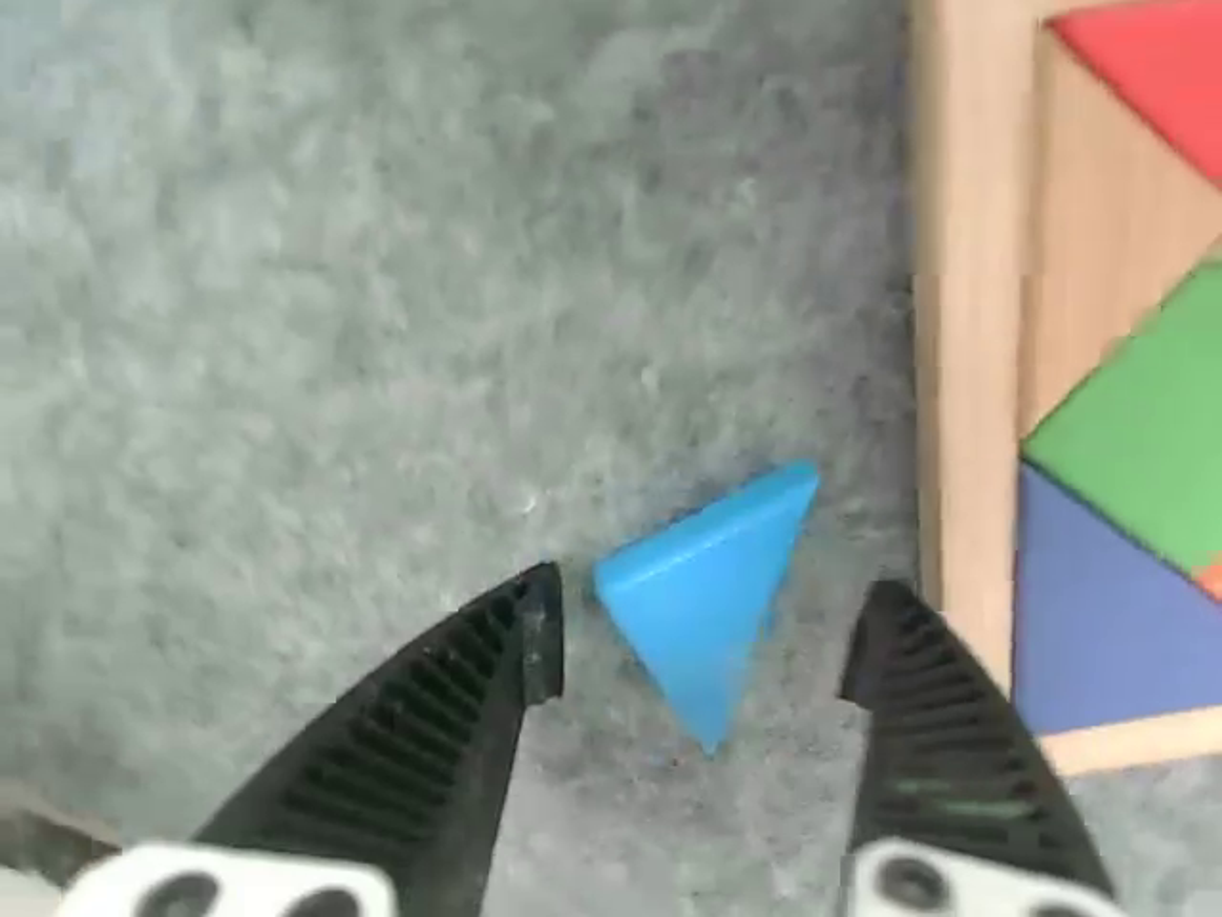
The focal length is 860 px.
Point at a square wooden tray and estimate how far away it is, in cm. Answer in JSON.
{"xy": [965, 287], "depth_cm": 10.4}
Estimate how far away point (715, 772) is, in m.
0.142
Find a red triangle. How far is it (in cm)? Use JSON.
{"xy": [1146, 58], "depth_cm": 9.3}
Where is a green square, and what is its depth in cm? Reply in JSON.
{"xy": [1146, 440], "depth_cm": 11.3}
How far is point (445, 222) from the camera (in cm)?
10.5
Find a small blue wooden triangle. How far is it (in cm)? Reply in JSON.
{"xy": [701, 616], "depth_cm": 12.1}
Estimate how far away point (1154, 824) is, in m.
0.151
